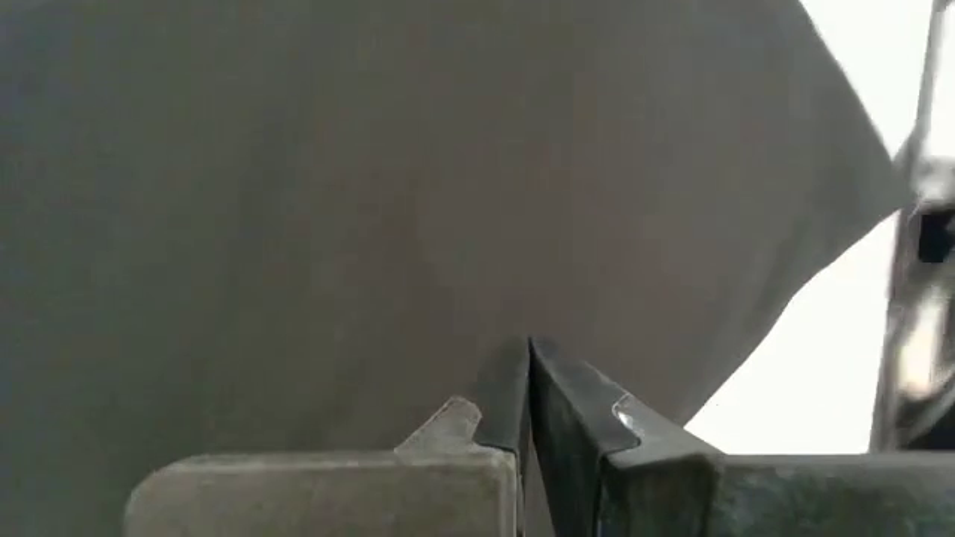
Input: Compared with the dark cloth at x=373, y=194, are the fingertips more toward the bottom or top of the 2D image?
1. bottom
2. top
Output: 1
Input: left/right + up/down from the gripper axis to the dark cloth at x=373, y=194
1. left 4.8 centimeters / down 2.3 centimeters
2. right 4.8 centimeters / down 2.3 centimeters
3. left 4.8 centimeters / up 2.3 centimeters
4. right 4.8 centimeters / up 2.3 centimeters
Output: 3
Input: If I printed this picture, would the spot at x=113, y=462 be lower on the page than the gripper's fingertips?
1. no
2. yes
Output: 2
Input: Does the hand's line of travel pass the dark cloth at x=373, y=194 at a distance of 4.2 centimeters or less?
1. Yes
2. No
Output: 2
